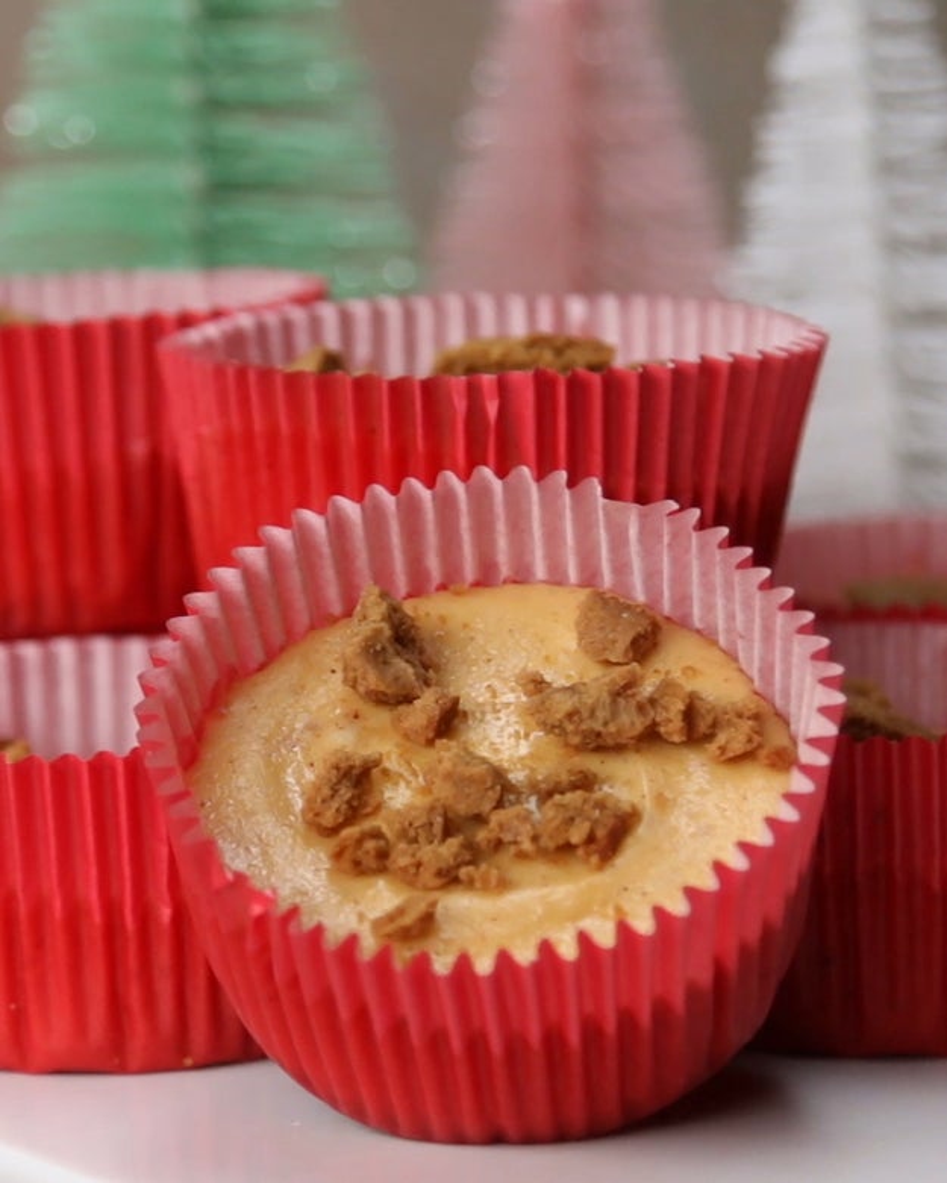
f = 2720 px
Prompt: Which one is more in the foreground, the gingerbread cookie crumb @ (525, 355) or the baked dessert batter @ (490, 771)?
Response: baked dessert batter

Prompt: The pleated paper liner @ (544, 1001) and the gingerbread cookie crumb @ (525, 355): distance (mm)? Just the number.
Response: 96

Prompt: Judging by depth only, is the pleated paper liner @ (544, 1001) nearer to the viewer than point (31, 99)? True or false?
Response: true

Prompt: Kindly provide the distance between the baked dessert batter @ (490, 771) and point (925, 5). (Unit: mm) Just the number.
Response: 185

Prompt: Compute the depth of point (388, 823) in camera coordinates. (Unit: mm) Just the number.
Response: 260

Prompt: What depth does the camera see point (658, 203) at (mm)? Just the number.
Response: 419

Prompt: How far is point (925, 5) from me, looking through this camera (mm)? Just the number.
Response: 400

